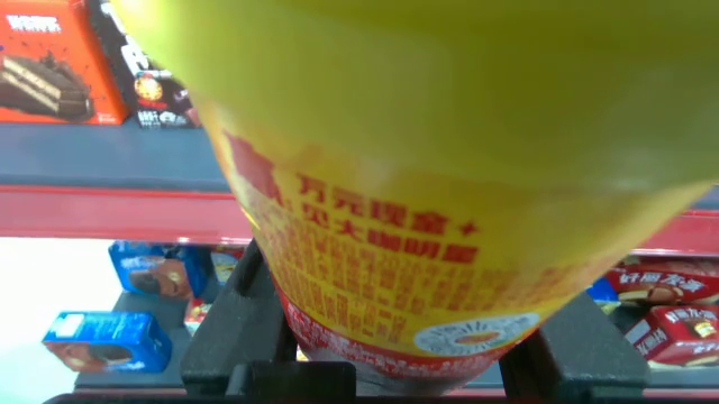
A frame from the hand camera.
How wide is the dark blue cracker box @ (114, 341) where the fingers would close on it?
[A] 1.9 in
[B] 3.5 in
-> [B]
